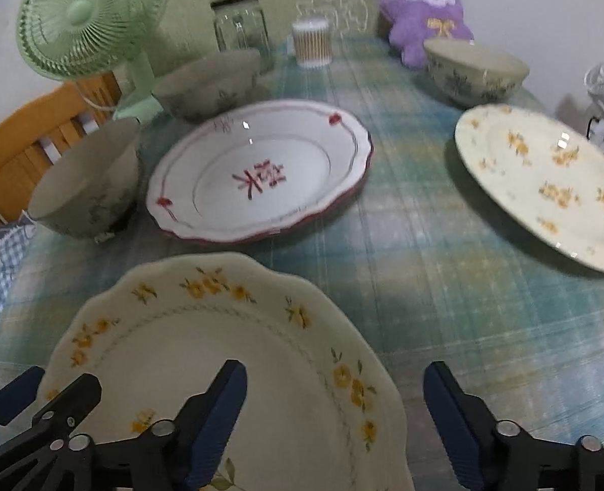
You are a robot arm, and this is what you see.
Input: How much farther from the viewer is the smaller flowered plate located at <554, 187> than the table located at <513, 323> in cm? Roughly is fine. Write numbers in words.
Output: Six centimetres.
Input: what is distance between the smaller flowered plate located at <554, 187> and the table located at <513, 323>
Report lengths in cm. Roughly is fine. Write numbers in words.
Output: Fifteen centimetres.
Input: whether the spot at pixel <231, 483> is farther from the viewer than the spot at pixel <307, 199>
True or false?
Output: False.
